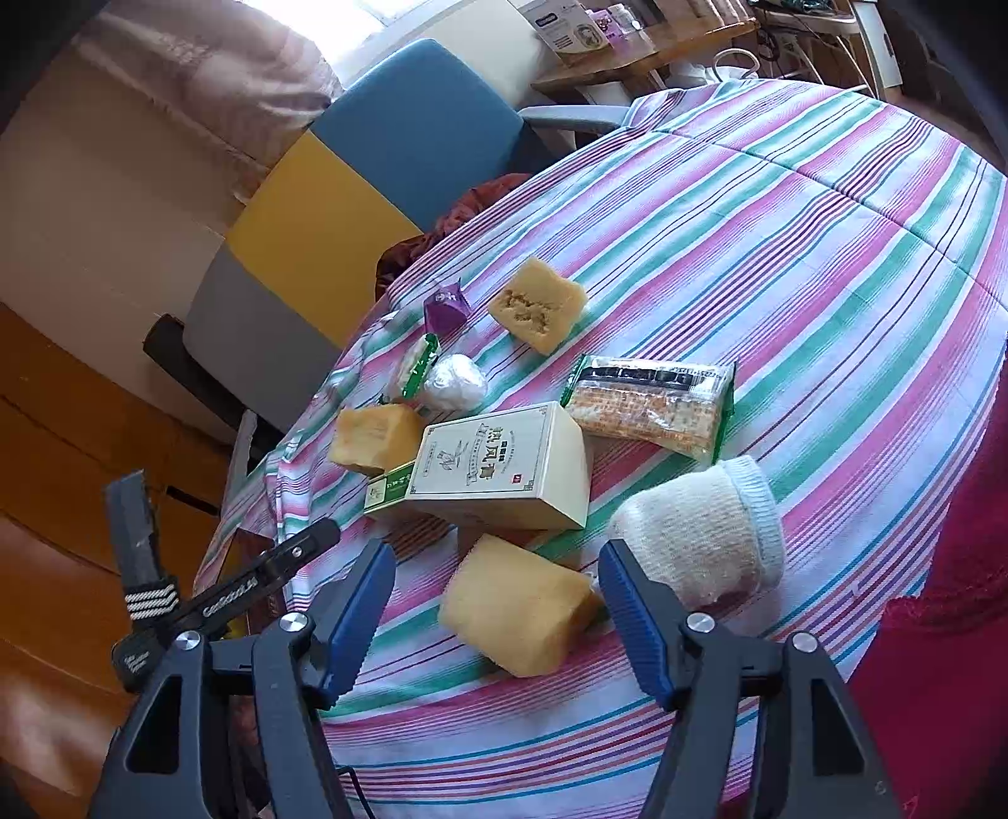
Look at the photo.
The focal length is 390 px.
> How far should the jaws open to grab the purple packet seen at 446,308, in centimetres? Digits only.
4.5
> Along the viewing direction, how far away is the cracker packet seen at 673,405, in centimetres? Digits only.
17.3
